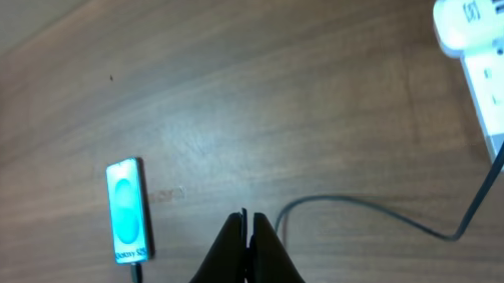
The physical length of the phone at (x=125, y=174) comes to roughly 14.6 centimeters.
